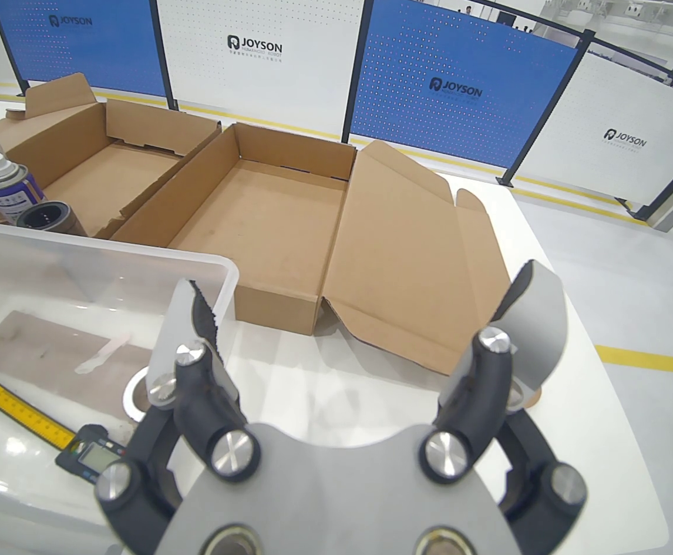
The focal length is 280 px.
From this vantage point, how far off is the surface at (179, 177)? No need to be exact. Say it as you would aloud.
Thirty-five centimetres
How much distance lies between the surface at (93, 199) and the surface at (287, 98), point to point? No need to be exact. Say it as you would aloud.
Two hundred twenty-one centimetres
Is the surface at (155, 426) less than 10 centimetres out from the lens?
Yes
